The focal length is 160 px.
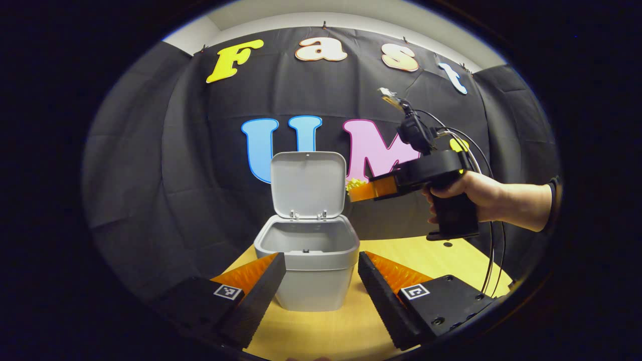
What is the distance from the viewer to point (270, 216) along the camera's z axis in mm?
725

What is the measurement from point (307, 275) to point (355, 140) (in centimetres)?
54.3

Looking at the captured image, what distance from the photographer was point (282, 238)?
18.17 inches

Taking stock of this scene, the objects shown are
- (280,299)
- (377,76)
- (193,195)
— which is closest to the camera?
(280,299)

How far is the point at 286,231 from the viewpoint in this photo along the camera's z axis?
463mm

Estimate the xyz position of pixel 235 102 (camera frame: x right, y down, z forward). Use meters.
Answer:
(-0.382, -0.420, 0.542)

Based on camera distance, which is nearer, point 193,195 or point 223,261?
point 193,195

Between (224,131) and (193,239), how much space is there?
0.67 meters

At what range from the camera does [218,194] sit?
2.280 feet

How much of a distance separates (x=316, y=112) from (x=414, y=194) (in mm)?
590

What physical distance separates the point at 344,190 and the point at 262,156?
0.39 m

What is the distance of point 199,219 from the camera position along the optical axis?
65.5 centimetres

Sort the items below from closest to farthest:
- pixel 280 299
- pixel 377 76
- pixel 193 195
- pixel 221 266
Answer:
pixel 280 299
pixel 377 76
pixel 193 195
pixel 221 266

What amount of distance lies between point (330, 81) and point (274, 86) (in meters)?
0.23

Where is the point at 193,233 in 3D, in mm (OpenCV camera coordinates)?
(-694, 291, 626)

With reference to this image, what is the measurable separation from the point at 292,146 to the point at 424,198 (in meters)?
0.65

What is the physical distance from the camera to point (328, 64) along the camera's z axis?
0.49 m

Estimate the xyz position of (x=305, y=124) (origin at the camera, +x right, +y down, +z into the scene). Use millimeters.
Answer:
(-65, -274, 578)

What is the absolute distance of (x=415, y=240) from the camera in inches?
27.75

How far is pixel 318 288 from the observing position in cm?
28.1

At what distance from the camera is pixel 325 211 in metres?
0.44

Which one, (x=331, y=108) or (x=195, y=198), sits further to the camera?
(x=195, y=198)

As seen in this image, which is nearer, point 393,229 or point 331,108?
point 331,108
